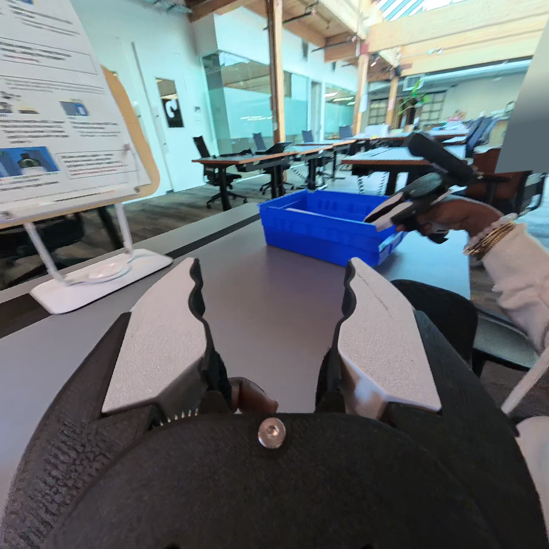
**Does the white sign stand located at column 101, row 276 sit beyond the 70 centimeters mark from the camera?
[a] Yes [b] No**
b

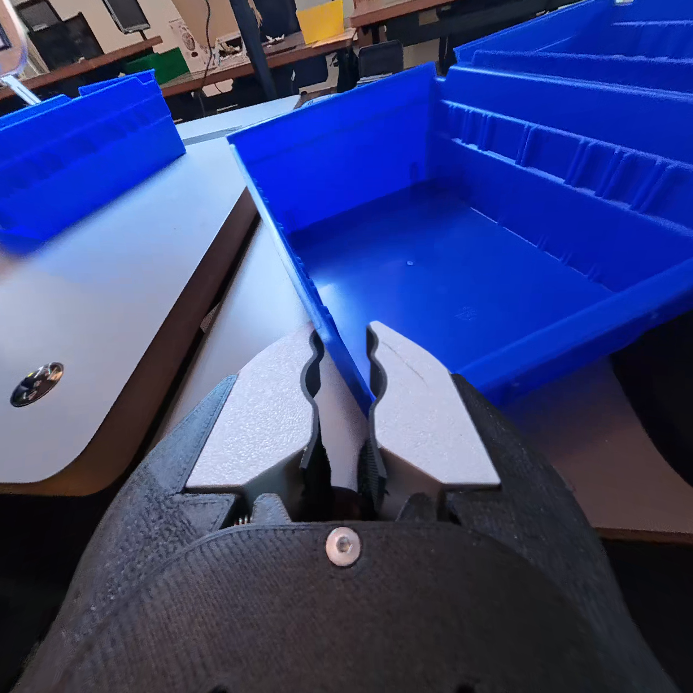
**Does point column 260, row 63 sit beyond the 50 centimeters mark from the camera?
[a] Yes [b] No**
a

